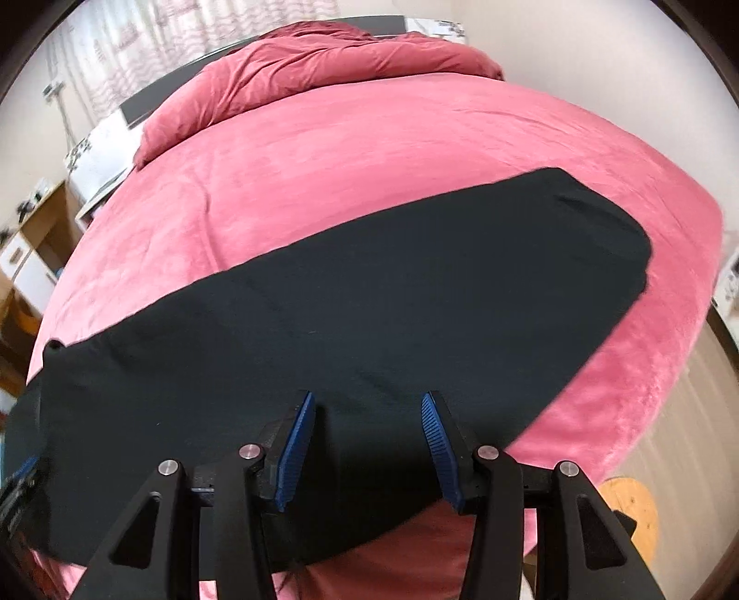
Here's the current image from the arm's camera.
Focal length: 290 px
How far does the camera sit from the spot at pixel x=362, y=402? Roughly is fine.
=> 13 centimeters.
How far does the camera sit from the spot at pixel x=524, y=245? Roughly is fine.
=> 18 centimeters.
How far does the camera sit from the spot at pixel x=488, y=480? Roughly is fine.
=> 6 centimeters.
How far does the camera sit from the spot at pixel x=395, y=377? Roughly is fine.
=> 14 centimeters.
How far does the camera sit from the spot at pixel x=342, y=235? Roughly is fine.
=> 20 centimeters.
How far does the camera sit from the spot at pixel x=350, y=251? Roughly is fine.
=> 19 centimeters.
